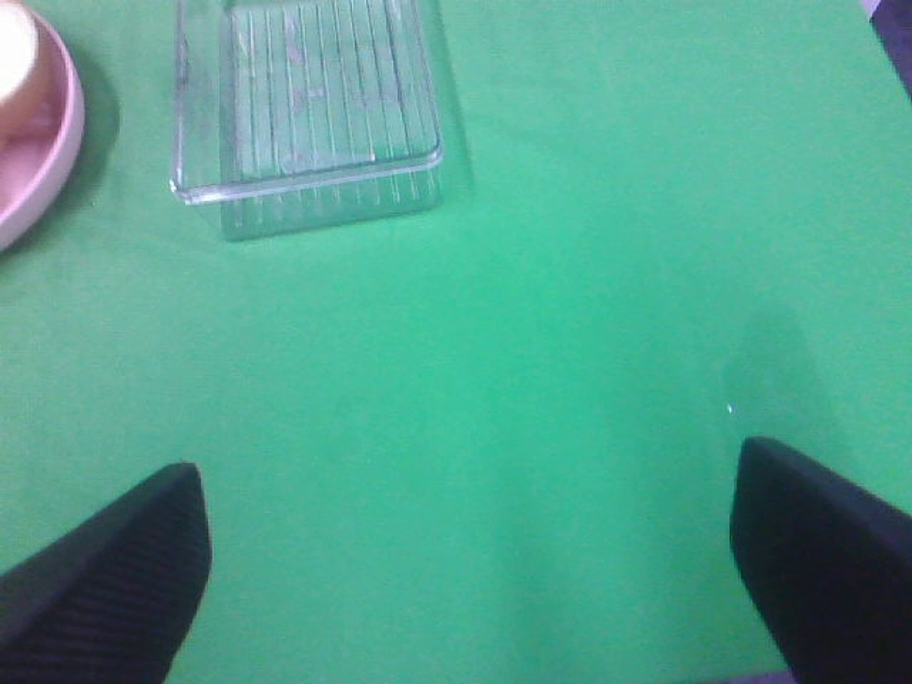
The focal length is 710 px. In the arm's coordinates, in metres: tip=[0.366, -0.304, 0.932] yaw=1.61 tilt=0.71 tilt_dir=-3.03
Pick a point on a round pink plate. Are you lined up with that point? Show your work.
Round pink plate: at (36, 157)
Where the gripper would land if lowered straight down: (474, 547)
Error right in the picture ~ -0.247 m
Error up in the picture ~ 0.215 m
Picture right, in the arm's axes = (cos(yaw), sin(yaw)) = (cos(1.61), sin(1.61)) = (-0.039, 0.999)
Picture up, in the arm's axes = (-sin(yaw), cos(yaw)) = (-0.999, -0.039)
Move = error right * picture right + error up * picture up = -0.247 * (-0.039, 0.999) + 0.215 * (-0.999, -0.039) = (-0.205, -0.255) m
Goal = tip + move = (0.366, -0.304) + (-0.205, -0.255) = (0.161, -0.559) m
Length of the move = sqrt((-0.205)**2 + (-0.255)**2) = 0.327 m
Lined up (within 0.02 m)? 0.327 >= 0.02, so no
